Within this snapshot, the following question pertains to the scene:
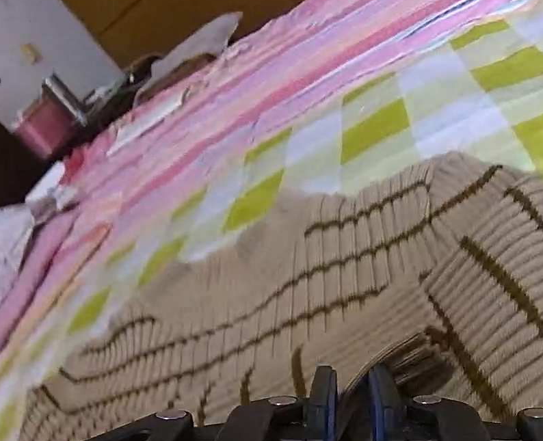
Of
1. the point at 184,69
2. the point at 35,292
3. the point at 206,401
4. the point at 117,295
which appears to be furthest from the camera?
the point at 184,69

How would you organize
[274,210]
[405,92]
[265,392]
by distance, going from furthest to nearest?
[405,92]
[274,210]
[265,392]

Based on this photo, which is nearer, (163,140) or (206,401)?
(206,401)

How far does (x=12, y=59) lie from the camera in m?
1.735

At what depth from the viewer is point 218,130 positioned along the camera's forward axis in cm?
68.4

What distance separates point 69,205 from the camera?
0.953 metres

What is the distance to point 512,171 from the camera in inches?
8.67

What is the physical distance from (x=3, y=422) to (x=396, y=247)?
0.456m

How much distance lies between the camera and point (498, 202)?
191 millimetres

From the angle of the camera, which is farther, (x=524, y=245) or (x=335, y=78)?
(x=335, y=78)

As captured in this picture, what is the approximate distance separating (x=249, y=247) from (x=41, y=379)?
0.283 meters

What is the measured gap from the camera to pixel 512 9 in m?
0.397

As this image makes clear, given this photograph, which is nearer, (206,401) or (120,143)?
(206,401)

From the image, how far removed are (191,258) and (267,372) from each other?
0.616 feet

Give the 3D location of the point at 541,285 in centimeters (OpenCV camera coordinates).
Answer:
(9.4, 2.2, 15.9)

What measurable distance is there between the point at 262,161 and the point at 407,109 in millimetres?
155

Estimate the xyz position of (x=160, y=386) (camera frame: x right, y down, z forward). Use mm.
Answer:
(-69, 98, 290)

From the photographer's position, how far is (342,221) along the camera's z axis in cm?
28.4

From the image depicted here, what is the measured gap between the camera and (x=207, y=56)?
1299 millimetres

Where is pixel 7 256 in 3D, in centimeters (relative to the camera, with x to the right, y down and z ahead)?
(-46.0, 5.5, 80.1)

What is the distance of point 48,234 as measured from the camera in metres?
0.870

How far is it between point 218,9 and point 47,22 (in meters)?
0.770

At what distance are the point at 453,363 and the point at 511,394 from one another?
0.96 inches
